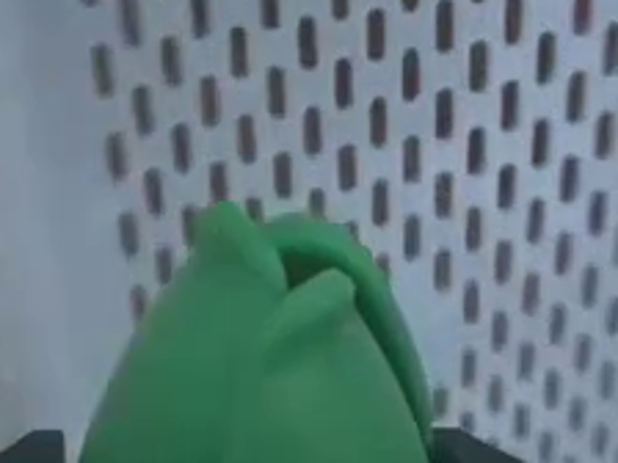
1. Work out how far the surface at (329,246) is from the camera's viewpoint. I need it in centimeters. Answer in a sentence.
Looking through the camera, the surface at (329,246) is about 9.7 cm away.
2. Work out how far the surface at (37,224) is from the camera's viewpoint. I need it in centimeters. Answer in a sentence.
Looking through the camera, the surface at (37,224) is about 15.5 cm away.
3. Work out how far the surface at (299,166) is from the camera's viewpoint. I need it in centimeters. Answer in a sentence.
Looking through the camera, the surface at (299,166) is about 15.8 cm away.
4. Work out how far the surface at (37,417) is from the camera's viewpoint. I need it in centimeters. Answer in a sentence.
Looking through the camera, the surface at (37,417) is about 17.2 cm away.
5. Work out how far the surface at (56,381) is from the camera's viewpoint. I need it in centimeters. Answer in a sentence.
Looking through the camera, the surface at (56,381) is about 16.9 cm away.
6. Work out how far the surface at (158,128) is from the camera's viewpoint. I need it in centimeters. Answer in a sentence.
Looking through the camera, the surface at (158,128) is about 15.1 cm away.
